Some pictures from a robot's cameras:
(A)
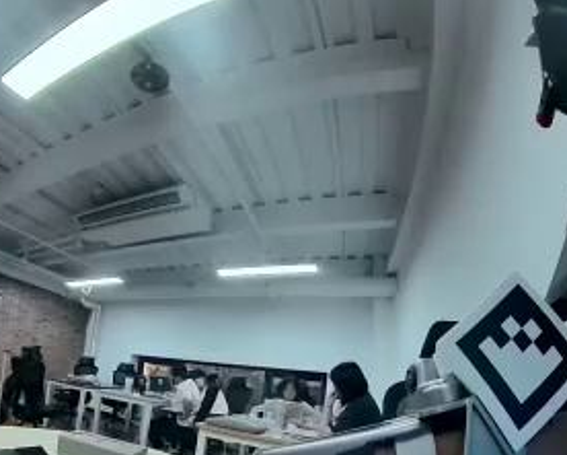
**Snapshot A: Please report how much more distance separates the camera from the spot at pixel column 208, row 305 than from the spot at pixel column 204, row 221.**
Roughly 1.61 m

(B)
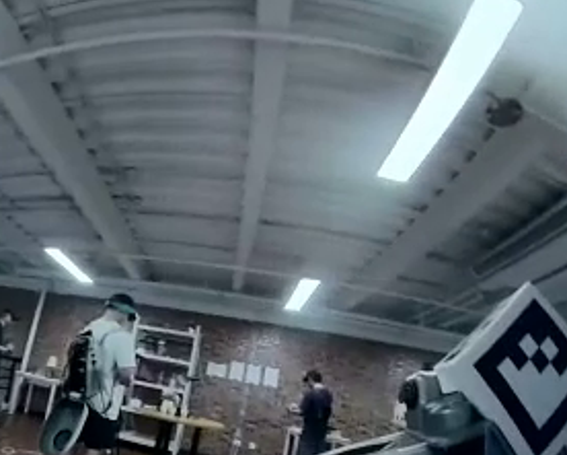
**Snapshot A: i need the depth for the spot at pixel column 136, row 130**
Roughly 2.27 m

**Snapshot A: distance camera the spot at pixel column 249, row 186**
Roughly 3.41 m

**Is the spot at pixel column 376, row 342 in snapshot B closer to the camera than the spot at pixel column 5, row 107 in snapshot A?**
Nope

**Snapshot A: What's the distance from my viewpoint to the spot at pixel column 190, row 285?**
Roughly 4.76 m

